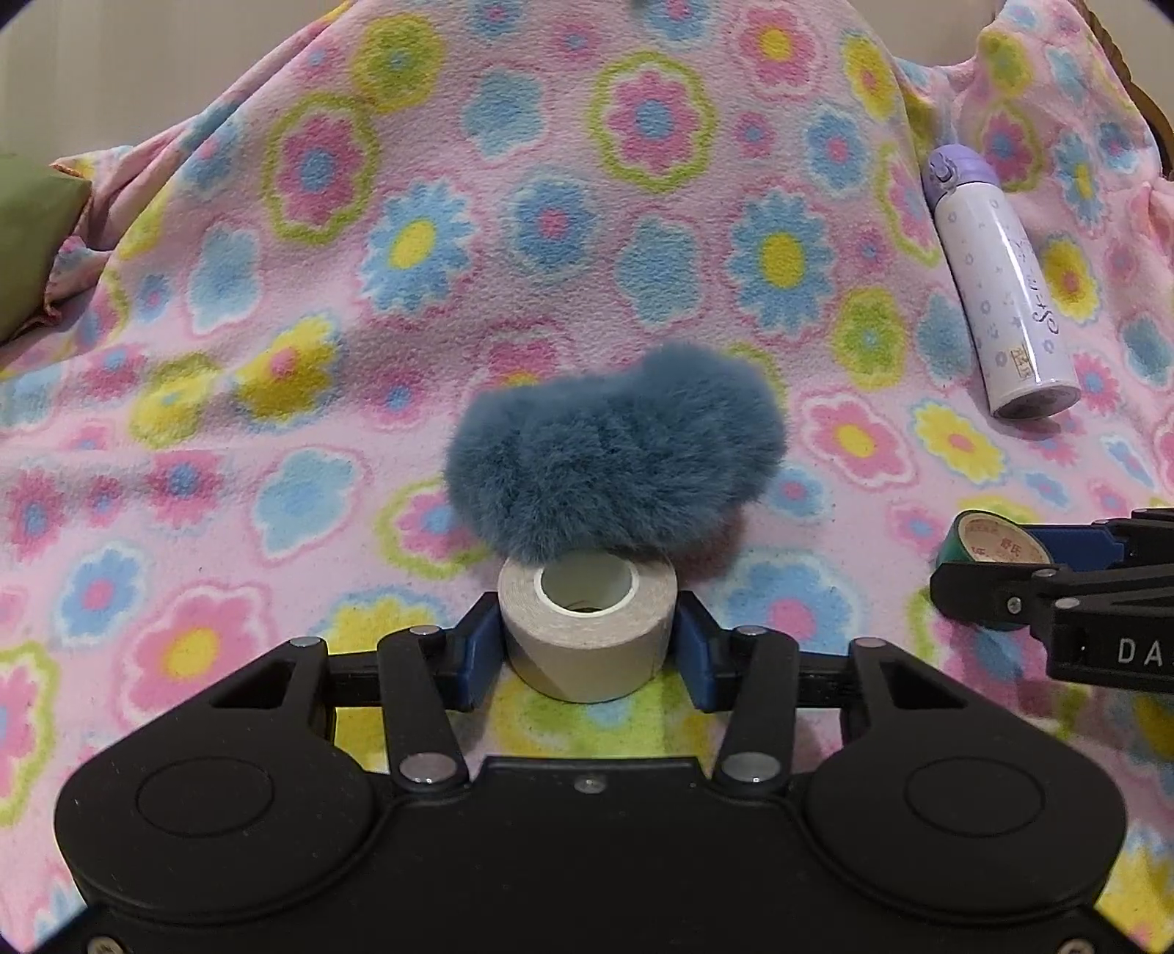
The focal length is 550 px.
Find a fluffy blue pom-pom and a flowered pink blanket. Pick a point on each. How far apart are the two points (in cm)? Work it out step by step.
Fluffy blue pom-pom: at (613, 470), depth ≈ 13.4 cm
Flowered pink blanket: at (243, 382), depth ≈ 21.8 cm
Difference across the image ≈ 17.5 cm
Depth difference = 21.8 - 13.4 = 8.4 cm
Total distance = sqrt(difference across the image^2 + depth difference^2) = sqrt(17.5^2 + 8.4^2) = 19.4 cm
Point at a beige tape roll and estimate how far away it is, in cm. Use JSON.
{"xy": [584, 665], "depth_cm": 12.5}
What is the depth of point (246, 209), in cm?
22.8
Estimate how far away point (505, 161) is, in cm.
23.9
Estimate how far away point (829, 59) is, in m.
0.23
